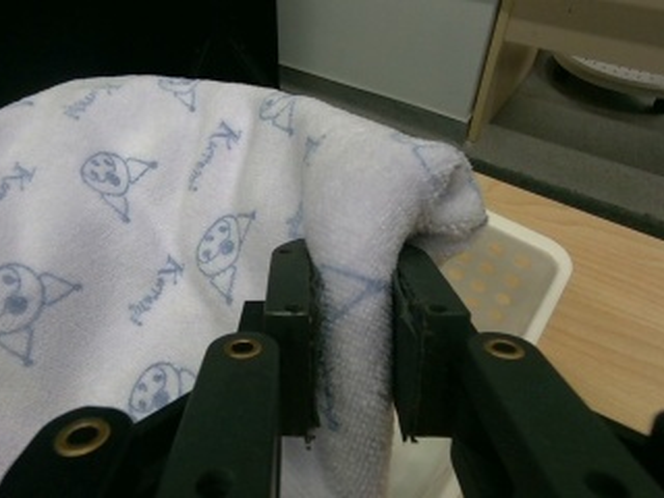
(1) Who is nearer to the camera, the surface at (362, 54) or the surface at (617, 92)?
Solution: the surface at (362, 54)
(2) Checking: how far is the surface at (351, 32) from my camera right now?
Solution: 1.3 m
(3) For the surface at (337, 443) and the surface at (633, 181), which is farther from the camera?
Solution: the surface at (633, 181)
